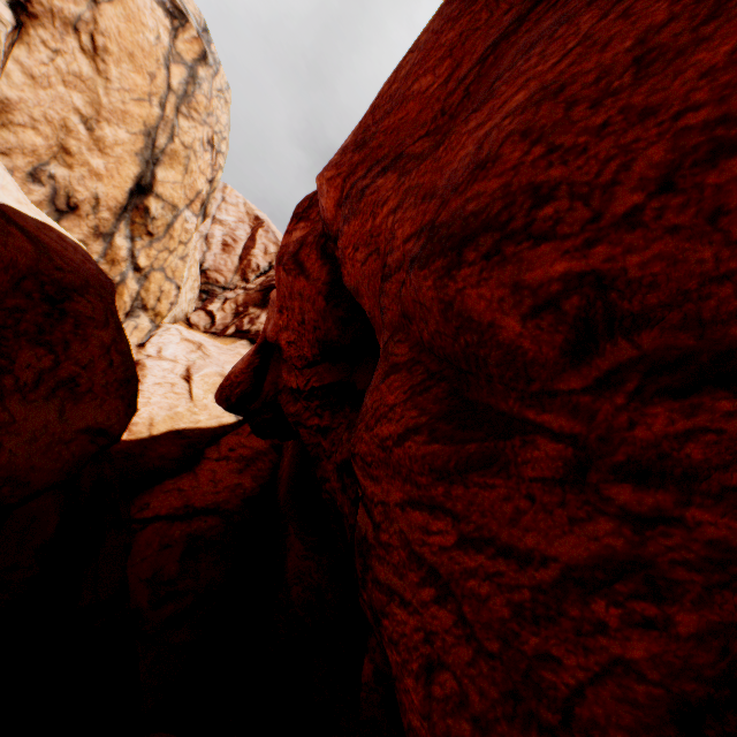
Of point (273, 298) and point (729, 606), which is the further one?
point (273, 298)

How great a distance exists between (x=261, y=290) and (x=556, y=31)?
26795 millimetres

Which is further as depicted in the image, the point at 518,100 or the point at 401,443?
the point at 401,443

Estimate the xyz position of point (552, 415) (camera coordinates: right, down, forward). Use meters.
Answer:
(1.10, 0.28, 2.22)

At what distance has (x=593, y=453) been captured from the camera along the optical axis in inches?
82.0

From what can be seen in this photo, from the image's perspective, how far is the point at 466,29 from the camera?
3.63m

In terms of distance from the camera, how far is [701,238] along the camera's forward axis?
5.52 feet

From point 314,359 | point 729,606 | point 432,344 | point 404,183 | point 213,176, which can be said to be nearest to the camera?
point 729,606

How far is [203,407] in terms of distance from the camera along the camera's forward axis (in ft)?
66.3

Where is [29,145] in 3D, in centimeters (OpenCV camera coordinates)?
(-1179, -775, 1281)

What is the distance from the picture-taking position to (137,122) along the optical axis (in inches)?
633

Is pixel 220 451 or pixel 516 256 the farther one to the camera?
pixel 220 451

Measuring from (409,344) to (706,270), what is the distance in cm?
221

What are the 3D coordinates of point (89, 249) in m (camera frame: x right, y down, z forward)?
(-12.36, -5.28, 16.31)

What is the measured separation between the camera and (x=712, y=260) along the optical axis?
1.66 metres

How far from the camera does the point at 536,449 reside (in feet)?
7.68

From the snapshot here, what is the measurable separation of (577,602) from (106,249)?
2103cm

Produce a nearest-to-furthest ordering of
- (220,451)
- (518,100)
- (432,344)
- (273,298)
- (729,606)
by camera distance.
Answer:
(729,606) → (518,100) → (432,344) → (273,298) → (220,451)

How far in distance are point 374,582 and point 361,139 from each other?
16.3ft

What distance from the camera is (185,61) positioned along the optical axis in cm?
1752

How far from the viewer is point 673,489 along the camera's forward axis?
183cm

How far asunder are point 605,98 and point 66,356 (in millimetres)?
5833

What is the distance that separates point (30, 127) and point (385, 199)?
52.9 ft
